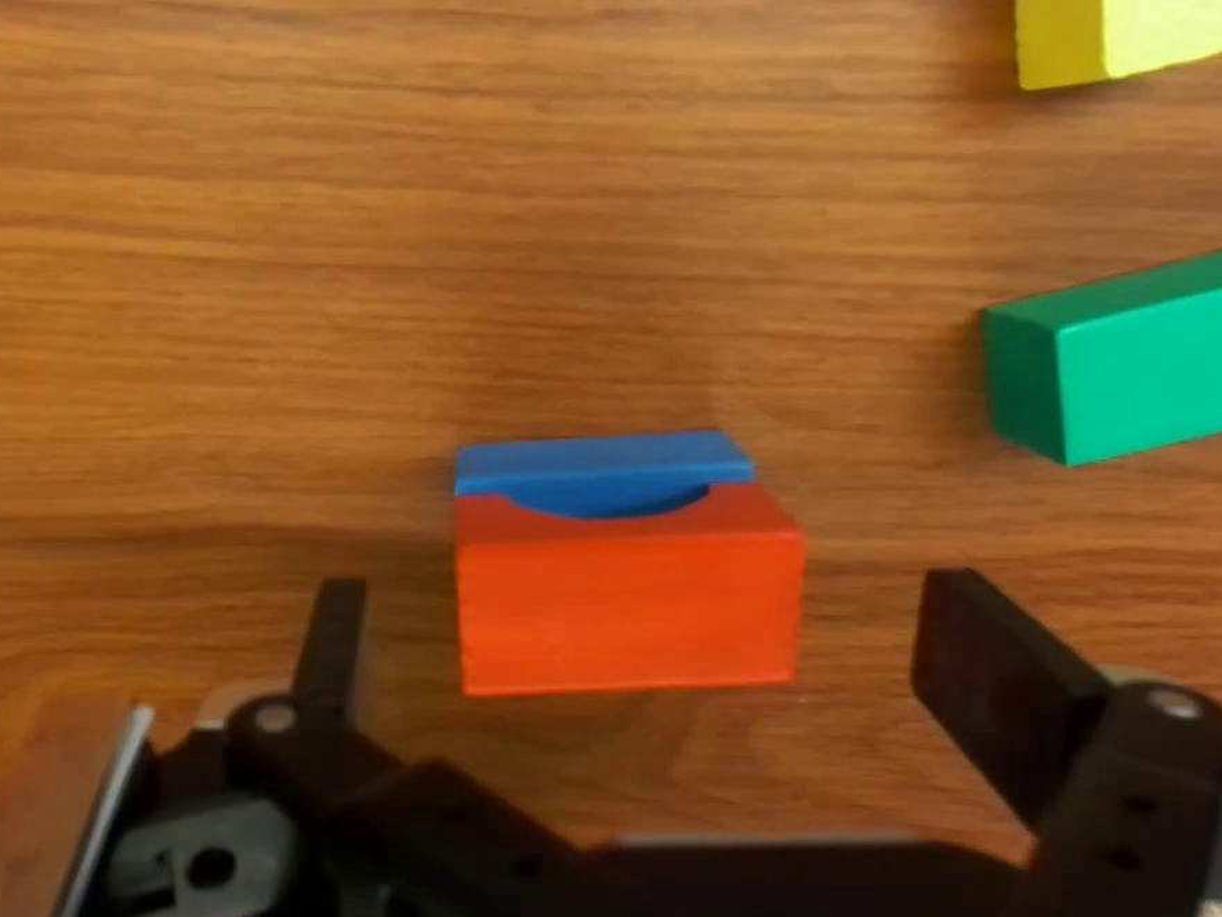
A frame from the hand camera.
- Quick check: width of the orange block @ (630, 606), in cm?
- Around 3.1 centimeters, I'd say.
